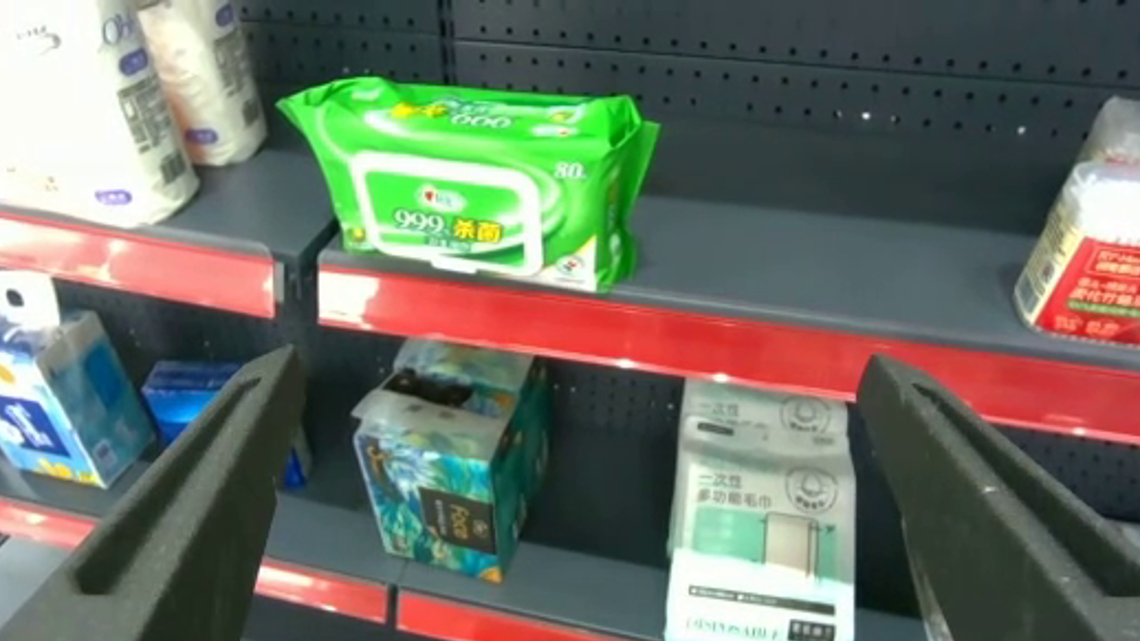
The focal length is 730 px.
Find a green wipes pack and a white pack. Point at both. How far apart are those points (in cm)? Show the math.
Green wipes pack: at (478, 177), depth ≈ 39.5 cm
White pack: at (764, 529), depth ≈ 70.1 cm
Offset across the image ≈ 35.0 cm
Depth offset = 70.1 - 39.5 = 30.6 cm
Distance = √(offset across the image² + depth offset²) = √(35.0² + 30.6²) = 46.5 cm
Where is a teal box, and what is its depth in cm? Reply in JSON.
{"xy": [454, 474], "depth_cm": 64.0}
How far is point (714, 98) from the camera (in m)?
0.629
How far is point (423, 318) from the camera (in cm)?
47.0
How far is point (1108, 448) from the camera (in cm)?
76.1
